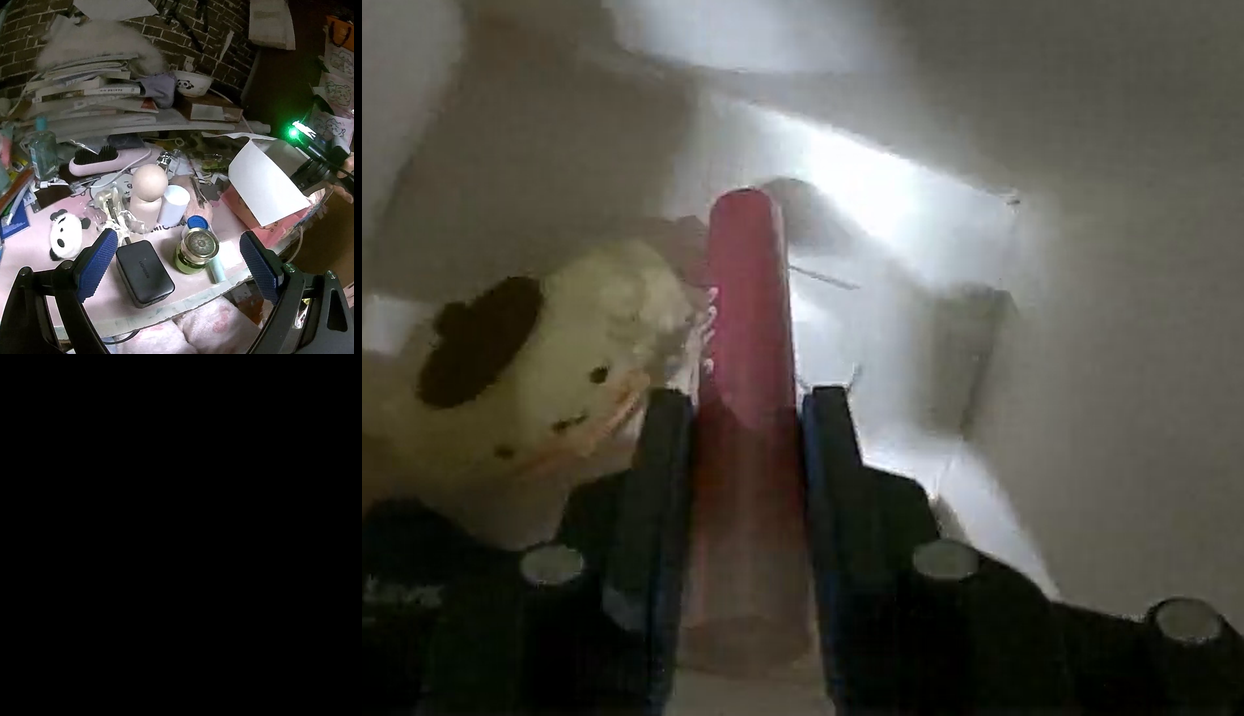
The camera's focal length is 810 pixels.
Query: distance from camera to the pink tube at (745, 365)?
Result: about 12.9 cm
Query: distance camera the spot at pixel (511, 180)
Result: about 16.8 cm
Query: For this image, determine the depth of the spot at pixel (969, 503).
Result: about 19.2 cm
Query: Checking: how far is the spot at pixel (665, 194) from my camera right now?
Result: about 17.7 cm
